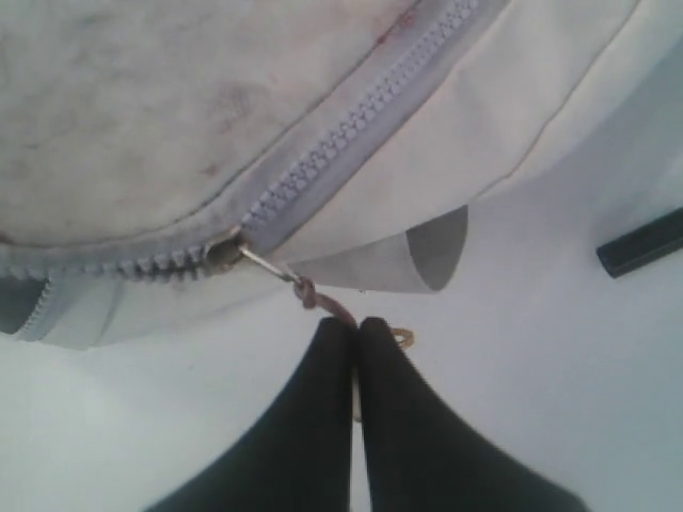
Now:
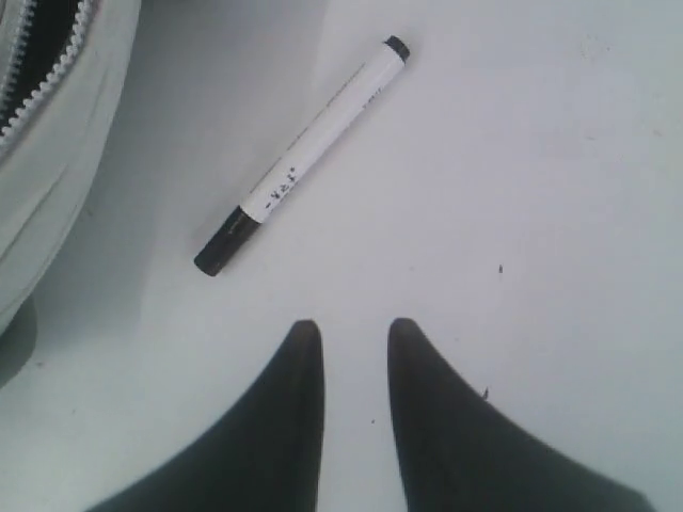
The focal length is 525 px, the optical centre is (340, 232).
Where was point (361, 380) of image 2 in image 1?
out of view
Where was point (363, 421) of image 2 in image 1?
out of view
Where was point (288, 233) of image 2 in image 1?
out of view
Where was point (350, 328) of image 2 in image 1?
out of view
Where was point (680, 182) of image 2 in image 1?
out of view
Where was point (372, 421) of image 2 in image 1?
out of view
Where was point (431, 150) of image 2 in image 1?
out of view
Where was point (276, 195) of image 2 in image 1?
out of view
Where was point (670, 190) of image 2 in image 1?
out of view
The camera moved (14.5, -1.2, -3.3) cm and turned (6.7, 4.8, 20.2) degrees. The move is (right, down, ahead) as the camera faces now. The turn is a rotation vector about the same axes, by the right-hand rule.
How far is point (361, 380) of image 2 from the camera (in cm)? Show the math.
Same point in image 1: out of view, so can't triangulate
Estimated depth ≈ 24.4 cm
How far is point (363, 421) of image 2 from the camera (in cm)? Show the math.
Same point in image 1: out of view, so can't triangulate
Estimated depth ≈ 24.4 cm
